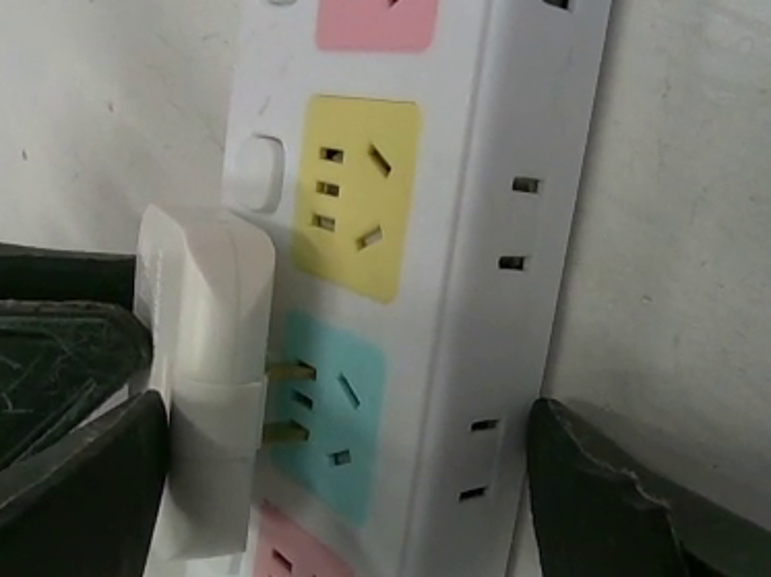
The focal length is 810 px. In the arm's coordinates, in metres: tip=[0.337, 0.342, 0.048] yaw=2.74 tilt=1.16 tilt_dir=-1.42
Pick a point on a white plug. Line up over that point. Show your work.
White plug: at (205, 261)
Going straight down, the gripper lands at: (348, 414)
Error right in the image ~ -0.013 m
Error up in the image ~ 0.027 m
Image right, in the arm's axes = (cos(yaw), sin(yaw)) = (cos(2.74), sin(2.74)) = (-0.920, 0.391)
Image up, in the arm's axes = (-sin(yaw), cos(yaw)) = (-0.391, -0.920)
Move = error right * image right + error up * image up = -0.013 * (-0.920, 0.391) + 0.027 * (-0.391, -0.920) = (0.001, -0.030) m
Target = tip + move = (0.337, 0.342) + (0.001, -0.030) = (0.338, 0.312) m
Length of the move = sqrt(0.001**2 + (-0.030)**2) = 0.030 m
Lined up before moving (within 0.02 m)? 0.030 >= 0.02, so no
